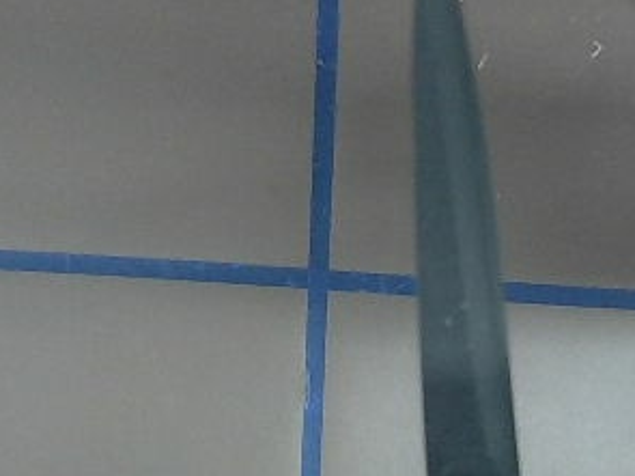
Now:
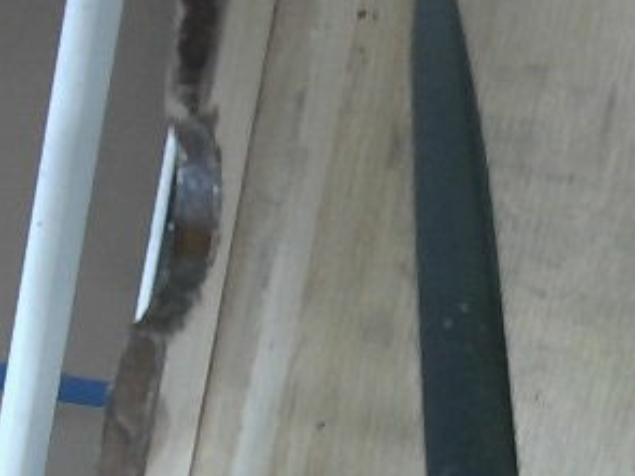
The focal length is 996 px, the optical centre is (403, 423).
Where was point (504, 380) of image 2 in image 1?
moved
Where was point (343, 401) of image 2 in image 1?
out of view
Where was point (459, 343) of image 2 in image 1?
moved
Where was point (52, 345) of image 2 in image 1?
out of view
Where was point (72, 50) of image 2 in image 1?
out of view
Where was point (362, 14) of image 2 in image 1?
out of view
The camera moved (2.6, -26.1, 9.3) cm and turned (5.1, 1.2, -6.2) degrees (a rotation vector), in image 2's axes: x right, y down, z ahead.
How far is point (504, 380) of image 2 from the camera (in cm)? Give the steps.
In image 1: it moved, so can't triangulate
Depth by eye ≈ 15.0 cm
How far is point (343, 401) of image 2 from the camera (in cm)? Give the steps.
In image 1: out of view, so can't triangulate
Depth by eye ≈ 25.0 cm
